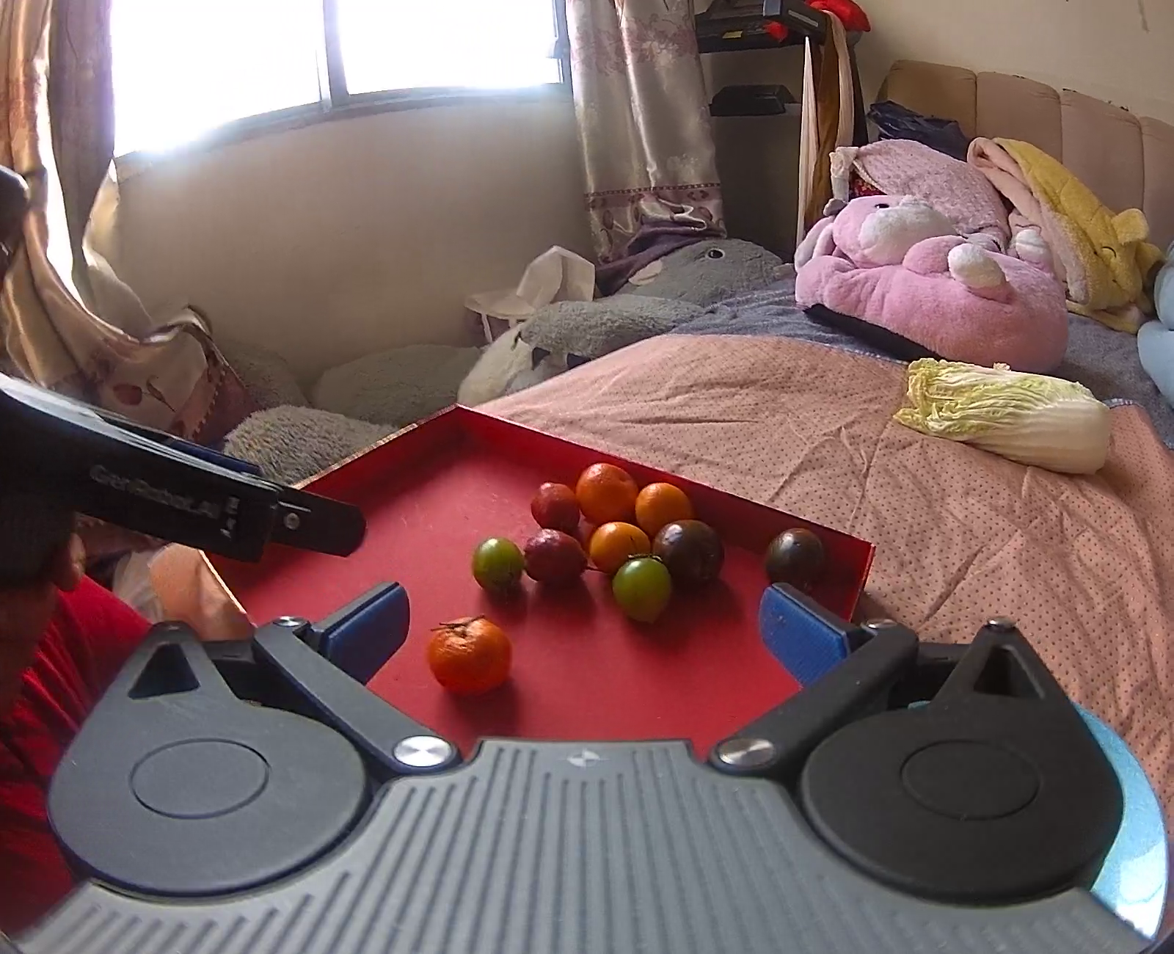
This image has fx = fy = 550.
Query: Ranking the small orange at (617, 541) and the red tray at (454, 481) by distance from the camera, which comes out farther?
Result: the red tray
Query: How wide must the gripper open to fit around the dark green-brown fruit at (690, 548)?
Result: around 3.3 cm
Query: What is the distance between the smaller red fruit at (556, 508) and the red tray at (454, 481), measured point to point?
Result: around 10.3 cm
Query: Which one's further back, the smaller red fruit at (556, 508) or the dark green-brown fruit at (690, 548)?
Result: the smaller red fruit
